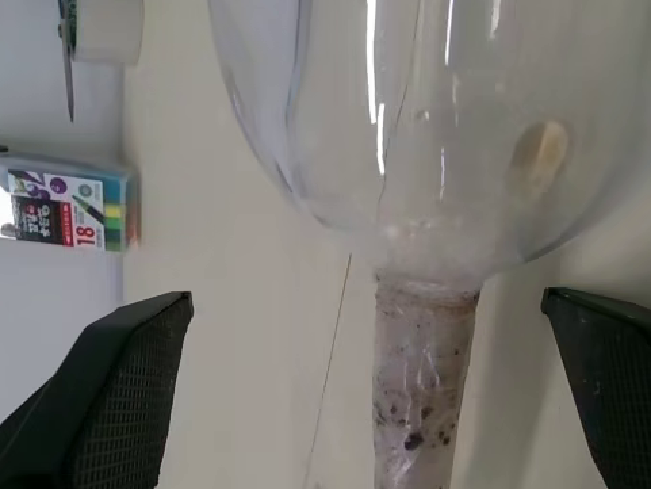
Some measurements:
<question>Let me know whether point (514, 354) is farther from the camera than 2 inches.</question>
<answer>yep</answer>
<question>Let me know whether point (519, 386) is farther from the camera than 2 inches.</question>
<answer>yep</answer>
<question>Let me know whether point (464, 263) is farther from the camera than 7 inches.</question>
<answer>nope</answer>
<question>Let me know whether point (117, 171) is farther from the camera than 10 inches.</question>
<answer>yep</answer>
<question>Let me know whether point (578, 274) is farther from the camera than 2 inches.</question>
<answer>yep</answer>
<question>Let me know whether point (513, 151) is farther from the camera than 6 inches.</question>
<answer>nope</answer>
